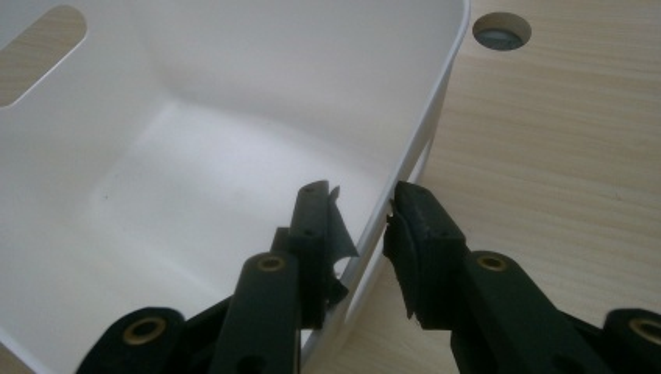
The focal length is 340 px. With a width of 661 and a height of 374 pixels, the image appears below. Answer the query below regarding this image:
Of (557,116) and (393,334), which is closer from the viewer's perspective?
(393,334)

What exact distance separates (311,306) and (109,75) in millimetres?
285

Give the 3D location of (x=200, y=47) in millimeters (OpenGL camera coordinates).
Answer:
(-107, 115, -279)

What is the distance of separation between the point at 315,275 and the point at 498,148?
8.94 inches

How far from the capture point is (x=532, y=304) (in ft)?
0.19

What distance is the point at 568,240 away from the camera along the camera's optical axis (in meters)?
0.22

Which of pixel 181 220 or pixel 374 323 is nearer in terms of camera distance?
pixel 374 323

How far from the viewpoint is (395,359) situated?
8.14 inches

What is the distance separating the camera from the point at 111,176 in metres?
0.29

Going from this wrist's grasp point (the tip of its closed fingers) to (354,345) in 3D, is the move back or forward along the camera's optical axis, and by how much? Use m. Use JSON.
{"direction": "forward", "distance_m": 0.101}

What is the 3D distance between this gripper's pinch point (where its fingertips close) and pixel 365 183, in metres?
0.14

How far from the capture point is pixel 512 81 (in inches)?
10.93

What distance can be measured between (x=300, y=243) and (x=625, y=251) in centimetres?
24.0

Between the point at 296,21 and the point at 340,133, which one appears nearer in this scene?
the point at 296,21

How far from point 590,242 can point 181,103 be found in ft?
1.11

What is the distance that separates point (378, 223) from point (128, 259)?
23.2cm

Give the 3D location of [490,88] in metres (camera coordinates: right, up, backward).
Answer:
(0.132, 0.081, -0.278)

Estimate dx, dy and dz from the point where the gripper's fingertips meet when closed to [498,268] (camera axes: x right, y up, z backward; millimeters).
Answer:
(25, -10, 45)

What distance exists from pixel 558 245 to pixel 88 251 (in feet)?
1.08

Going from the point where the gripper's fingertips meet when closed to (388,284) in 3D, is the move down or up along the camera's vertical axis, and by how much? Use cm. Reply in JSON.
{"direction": "down", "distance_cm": 5.9}

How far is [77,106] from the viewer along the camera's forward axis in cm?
26.0

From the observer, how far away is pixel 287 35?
237 millimetres

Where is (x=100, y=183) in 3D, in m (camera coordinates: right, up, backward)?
(-0.192, 0.003, -0.282)

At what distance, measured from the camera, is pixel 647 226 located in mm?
217

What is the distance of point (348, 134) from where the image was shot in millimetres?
265
